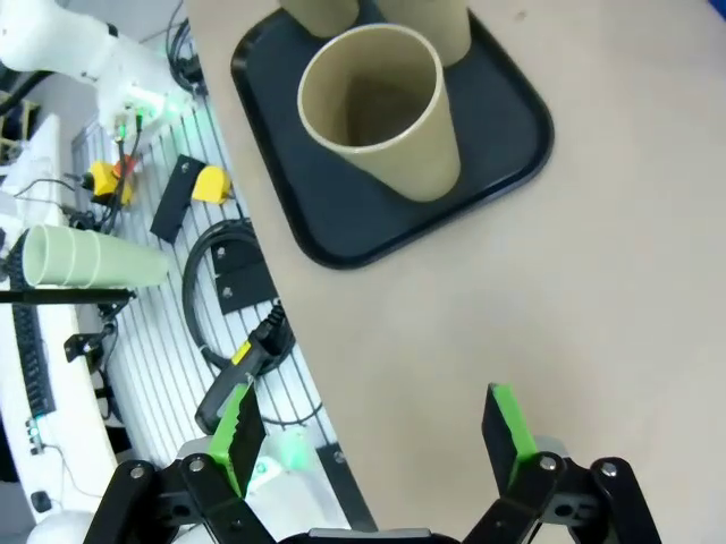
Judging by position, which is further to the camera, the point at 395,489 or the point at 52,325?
the point at 52,325

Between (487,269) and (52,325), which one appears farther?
(52,325)

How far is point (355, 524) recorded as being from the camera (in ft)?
1.67

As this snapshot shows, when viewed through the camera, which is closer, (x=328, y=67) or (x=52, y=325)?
(x=328, y=67)

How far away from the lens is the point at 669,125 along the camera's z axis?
11.21 inches

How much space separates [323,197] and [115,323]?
1.640ft

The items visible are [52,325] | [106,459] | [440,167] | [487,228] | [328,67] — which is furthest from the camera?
[52,325]

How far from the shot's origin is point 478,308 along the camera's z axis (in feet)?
1.12

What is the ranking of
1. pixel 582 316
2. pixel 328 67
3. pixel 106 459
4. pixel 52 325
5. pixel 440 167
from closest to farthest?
1. pixel 328 67
2. pixel 440 167
3. pixel 582 316
4. pixel 106 459
5. pixel 52 325

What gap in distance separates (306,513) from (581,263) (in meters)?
0.46

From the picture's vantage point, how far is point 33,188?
29.45 inches

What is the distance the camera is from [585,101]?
31.3 centimetres

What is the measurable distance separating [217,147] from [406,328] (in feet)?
1.54

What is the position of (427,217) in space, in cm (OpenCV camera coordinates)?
(5.0, -5.8, 35.6)

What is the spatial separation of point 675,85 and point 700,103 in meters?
0.03

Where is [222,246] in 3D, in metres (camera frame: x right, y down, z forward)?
(-0.221, -0.055, 0.593)

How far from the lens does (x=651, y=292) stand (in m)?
0.29

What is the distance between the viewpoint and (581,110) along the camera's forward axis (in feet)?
1.03

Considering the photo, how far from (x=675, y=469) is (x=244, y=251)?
59.2 centimetres

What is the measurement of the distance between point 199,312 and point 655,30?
721mm

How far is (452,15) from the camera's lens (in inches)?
10.91

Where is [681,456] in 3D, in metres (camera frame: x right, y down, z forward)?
(0.279, 0.155, 0.269)

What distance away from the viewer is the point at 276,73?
421mm
